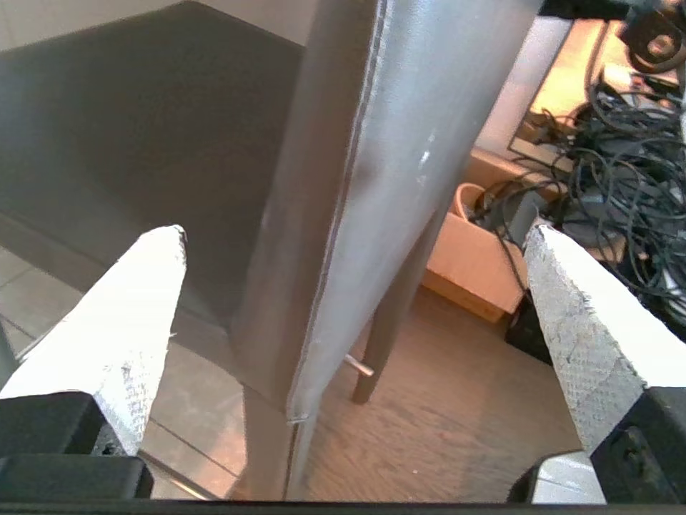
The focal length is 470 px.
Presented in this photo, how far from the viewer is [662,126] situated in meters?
0.933

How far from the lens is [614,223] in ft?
2.749

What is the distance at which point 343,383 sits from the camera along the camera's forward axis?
0.857 metres

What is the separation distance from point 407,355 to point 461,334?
0.458ft

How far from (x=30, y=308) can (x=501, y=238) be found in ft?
2.969

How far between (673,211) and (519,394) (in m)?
0.421

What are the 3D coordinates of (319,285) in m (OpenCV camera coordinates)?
(-0.011, 0.012, 0.202)

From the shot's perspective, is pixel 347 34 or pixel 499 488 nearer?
pixel 347 34

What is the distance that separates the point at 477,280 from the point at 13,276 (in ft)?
3.039

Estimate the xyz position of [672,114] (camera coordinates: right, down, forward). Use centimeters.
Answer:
(63.3, -27.4, 93.9)

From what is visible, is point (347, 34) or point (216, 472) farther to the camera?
point (216, 472)

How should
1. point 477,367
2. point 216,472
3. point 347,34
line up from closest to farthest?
point 347,34
point 216,472
point 477,367

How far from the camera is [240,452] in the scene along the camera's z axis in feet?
2.362

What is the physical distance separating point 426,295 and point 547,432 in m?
0.351

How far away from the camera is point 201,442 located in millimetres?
718

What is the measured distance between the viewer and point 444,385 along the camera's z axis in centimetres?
89.6

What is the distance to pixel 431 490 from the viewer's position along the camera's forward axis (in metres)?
0.753

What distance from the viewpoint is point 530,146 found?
109.5cm

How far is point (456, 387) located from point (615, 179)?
1.548 feet

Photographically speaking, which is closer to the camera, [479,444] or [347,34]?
[347,34]

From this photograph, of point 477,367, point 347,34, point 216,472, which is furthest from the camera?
point 477,367

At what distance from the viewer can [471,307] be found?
1019 millimetres

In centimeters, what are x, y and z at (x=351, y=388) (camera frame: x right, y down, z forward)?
(1.4, 23.9, 85.2)
